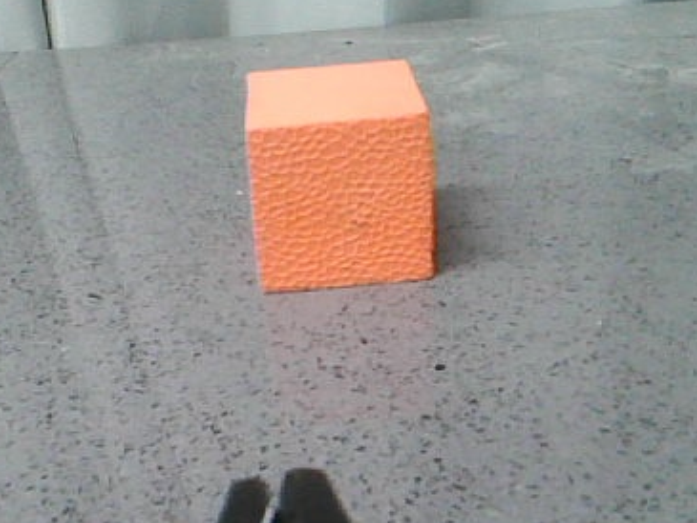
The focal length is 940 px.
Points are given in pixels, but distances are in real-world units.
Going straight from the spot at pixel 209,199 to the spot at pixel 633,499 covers 22.9 cm.
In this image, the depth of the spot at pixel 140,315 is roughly 31.3 cm.
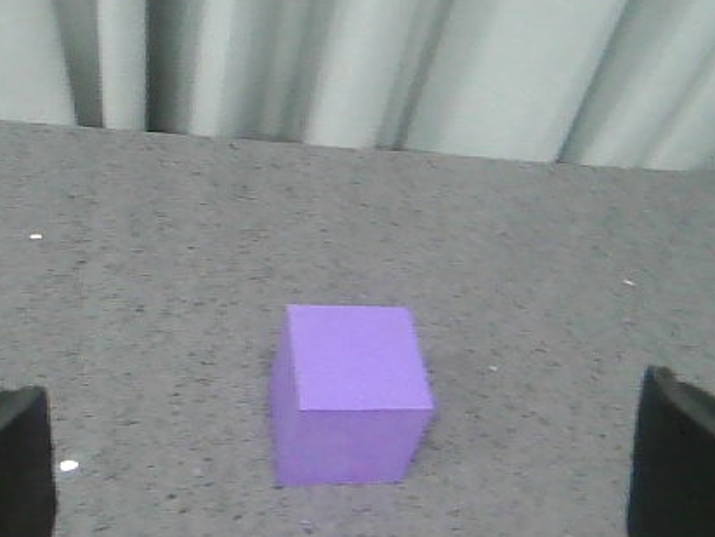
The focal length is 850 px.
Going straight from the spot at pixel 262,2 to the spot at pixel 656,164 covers 32.8 cm.
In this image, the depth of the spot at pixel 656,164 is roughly 66.1 cm.
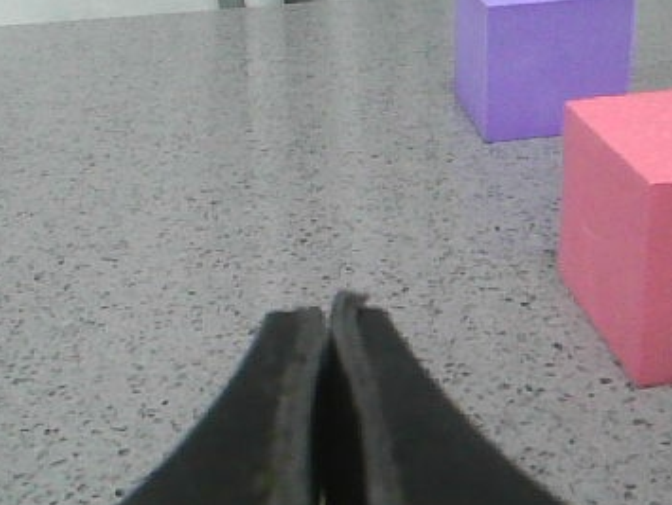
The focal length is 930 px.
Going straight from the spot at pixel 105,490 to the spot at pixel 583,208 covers 14.8 cm.
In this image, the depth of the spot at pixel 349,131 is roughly 41.4 cm.
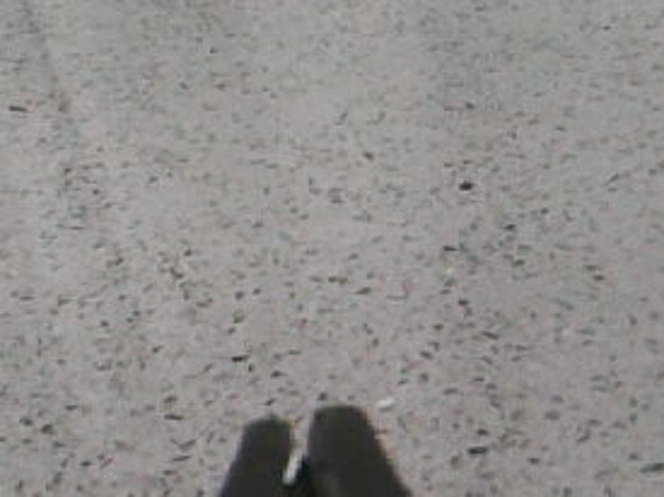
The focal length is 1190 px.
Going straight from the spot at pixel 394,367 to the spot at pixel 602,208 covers 6.7 cm.
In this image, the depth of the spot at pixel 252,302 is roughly 24.2 cm.
